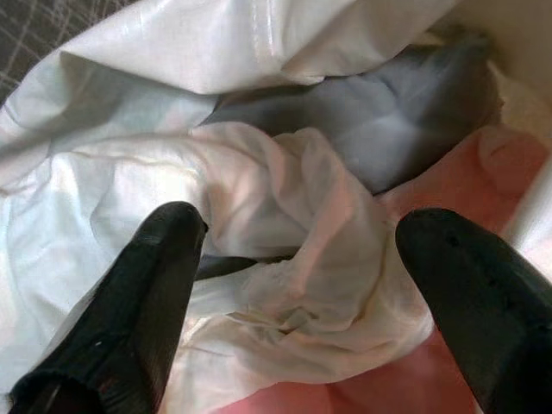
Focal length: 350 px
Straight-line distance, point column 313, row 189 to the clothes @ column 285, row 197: 1.4 cm.
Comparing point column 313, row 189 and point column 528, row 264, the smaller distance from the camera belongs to point column 528, row 264.
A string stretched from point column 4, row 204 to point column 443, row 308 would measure 22.4 cm.
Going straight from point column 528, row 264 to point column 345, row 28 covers 10.4 cm.
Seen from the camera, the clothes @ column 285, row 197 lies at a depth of 14.3 cm.
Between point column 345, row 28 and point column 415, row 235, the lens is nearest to point column 415, row 235.
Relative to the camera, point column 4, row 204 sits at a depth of 19.6 cm.
